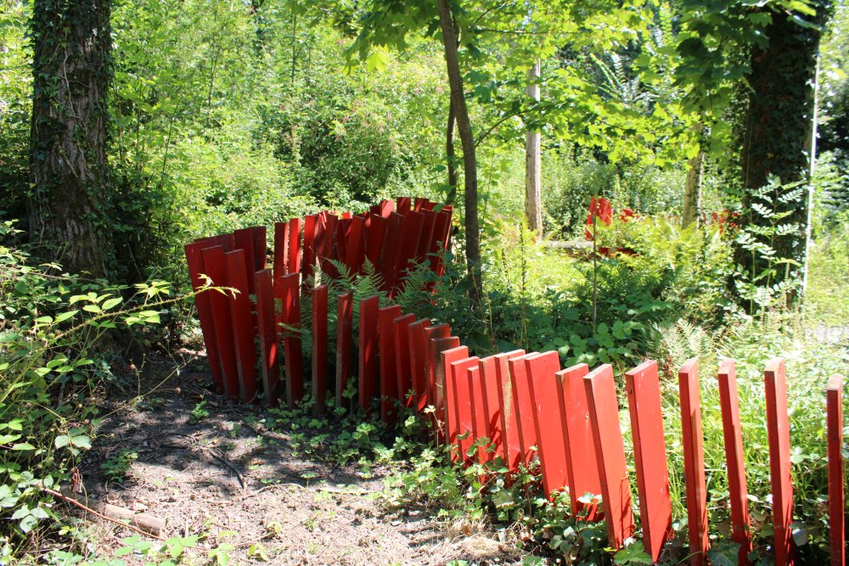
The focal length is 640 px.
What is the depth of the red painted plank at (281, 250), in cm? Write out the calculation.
Endpoints: (281, 222), (280, 277)
Physical size ~ 38.0 cm
Apparent size = sqrt((281 - 280)**2 + (277 - 222)**2) = 55 px
Depth = focal length * physical size / apparent size = 640 * 38.0 / 55 = 442.2 cm
